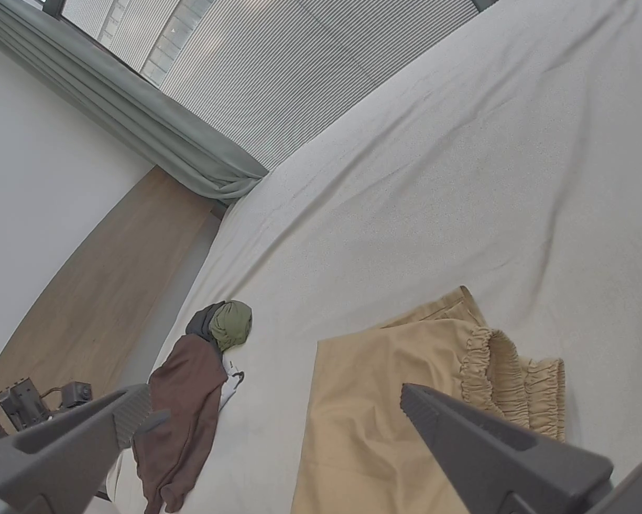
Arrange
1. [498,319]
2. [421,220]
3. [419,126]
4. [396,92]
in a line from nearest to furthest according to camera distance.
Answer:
[498,319] → [421,220] → [419,126] → [396,92]

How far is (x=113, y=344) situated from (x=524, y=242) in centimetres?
113.1

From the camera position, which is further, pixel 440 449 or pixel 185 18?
pixel 185 18

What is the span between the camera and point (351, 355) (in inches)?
11.72

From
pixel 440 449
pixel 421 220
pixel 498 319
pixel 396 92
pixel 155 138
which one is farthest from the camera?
pixel 155 138

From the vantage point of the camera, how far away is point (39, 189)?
749 mm

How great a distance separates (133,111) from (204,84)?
373mm

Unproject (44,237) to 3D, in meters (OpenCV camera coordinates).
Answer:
(-1.063, -0.073, 0.723)

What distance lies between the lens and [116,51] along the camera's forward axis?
3.064 ft

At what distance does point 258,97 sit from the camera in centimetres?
115.5

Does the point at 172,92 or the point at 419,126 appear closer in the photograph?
the point at 419,126

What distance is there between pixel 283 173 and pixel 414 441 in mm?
1075

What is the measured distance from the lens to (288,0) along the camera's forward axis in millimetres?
850

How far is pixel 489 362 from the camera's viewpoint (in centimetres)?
18.3

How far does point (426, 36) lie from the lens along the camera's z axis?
3.071 feet

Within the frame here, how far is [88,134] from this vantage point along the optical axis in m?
1.004

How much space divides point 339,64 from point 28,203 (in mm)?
1463

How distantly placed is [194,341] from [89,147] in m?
1.199

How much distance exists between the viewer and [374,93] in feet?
3.115

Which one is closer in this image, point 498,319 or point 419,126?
point 498,319

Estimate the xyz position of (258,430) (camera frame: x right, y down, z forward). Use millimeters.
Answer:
(-88, 266, 367)

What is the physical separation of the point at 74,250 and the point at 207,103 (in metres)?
0.936

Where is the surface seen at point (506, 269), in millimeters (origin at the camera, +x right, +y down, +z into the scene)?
(202, 14, 271)
